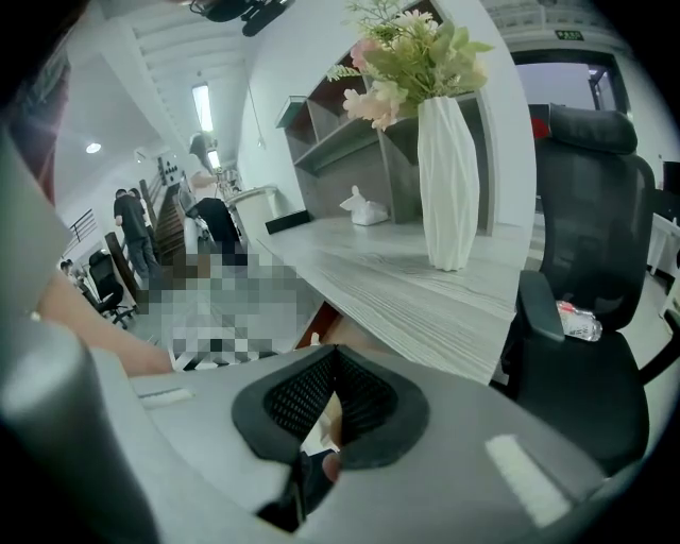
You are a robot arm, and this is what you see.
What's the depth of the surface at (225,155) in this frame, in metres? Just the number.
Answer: 2.752
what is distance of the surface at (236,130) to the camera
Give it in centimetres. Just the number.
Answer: 213.1
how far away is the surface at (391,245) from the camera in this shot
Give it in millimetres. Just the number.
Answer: 307
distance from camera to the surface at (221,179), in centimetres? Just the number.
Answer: 137.3
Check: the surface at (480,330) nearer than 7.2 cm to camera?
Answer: Nope.
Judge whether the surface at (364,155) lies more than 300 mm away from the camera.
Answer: Yep.
